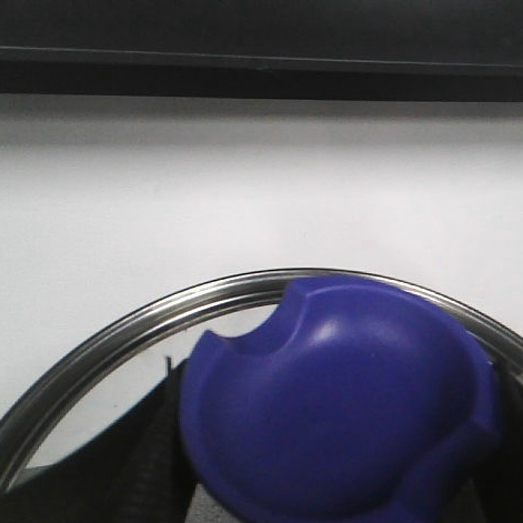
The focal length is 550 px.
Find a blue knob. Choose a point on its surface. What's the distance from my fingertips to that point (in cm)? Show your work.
Where the fingertips would meet: at (341, 400), depth ≈ 11.6 cm
Blue knob: at (339, 419), depth ≈ 10.6 cm
Forward = object depth − fingertip depth = 10.6 − 11.6 = -1.0 cm
Right of the fingertips ≈ 0.0 cm
Down from the fingertips ≈ 0.1 cm
Straight-line distance = √(forward² + right² + down²) = √((-1.0)² + 0.0² + 0.1²) = 1.0 cm
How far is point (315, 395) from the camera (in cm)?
10.8
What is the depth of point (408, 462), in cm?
9.9
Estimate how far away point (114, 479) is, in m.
0.07
